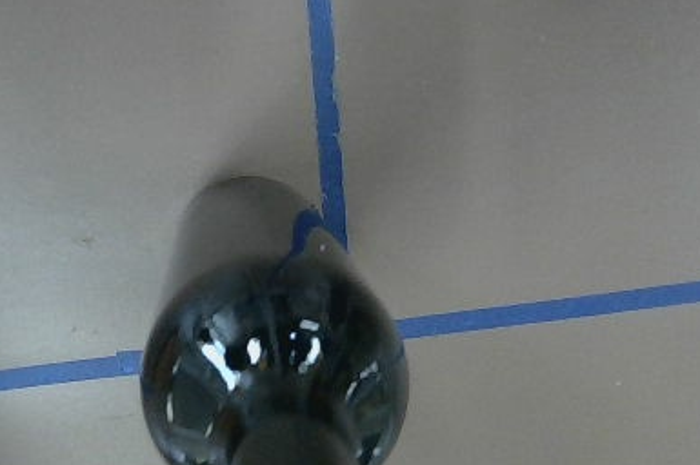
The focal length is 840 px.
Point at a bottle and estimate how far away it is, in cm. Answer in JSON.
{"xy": [273, 362], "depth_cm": 19.9}
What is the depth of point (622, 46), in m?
0.351
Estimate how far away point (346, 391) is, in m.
0.201
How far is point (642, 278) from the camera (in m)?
0.381
